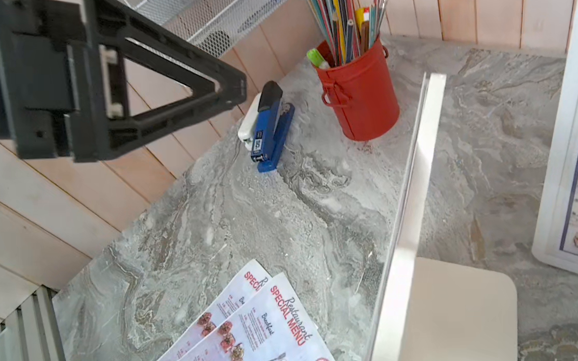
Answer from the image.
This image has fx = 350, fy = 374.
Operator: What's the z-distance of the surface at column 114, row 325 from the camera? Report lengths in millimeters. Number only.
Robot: 525
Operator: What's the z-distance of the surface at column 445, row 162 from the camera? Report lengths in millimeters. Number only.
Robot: 416
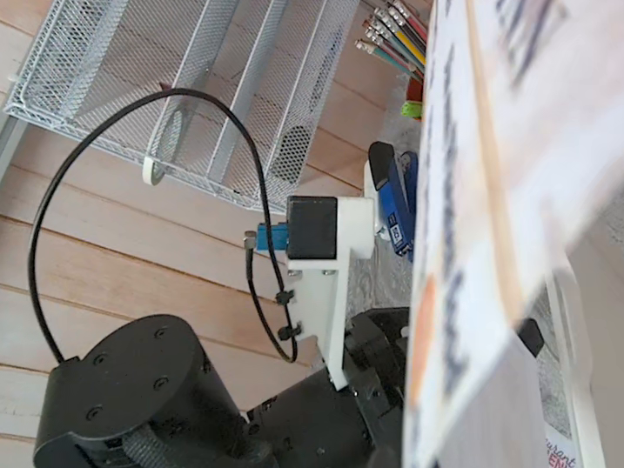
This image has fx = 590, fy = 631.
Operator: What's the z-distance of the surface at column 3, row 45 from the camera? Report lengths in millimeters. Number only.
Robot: 700
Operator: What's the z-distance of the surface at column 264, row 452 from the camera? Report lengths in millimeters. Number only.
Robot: 296
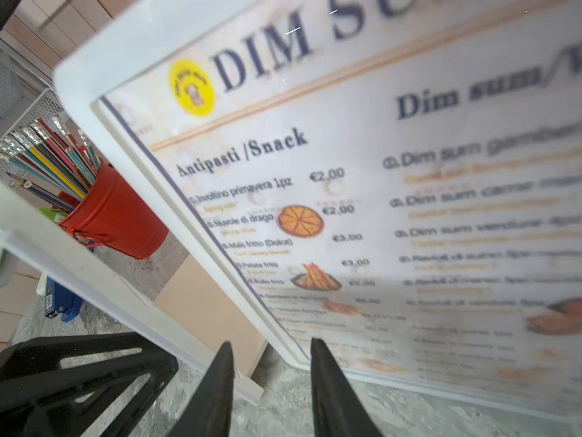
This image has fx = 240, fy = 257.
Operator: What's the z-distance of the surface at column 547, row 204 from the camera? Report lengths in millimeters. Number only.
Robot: 67
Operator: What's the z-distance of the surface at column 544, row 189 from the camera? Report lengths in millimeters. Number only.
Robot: 65
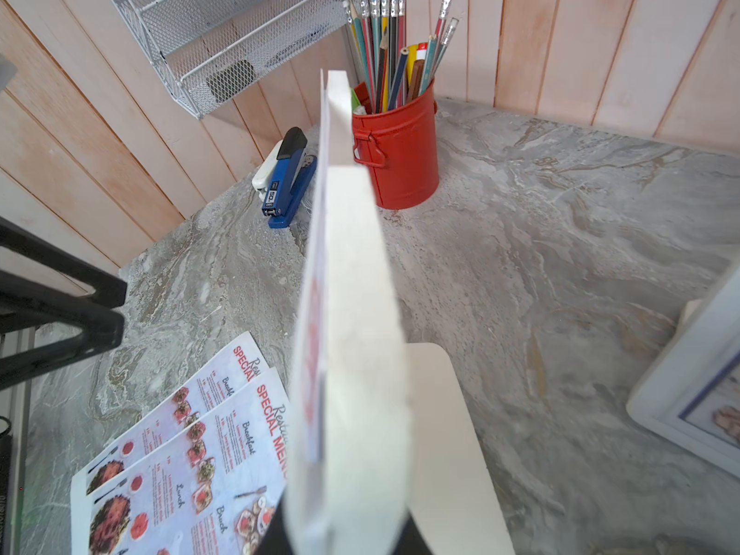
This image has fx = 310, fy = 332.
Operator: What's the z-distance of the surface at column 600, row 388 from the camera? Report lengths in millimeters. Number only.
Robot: 234
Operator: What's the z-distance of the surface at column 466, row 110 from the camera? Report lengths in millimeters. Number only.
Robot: 484
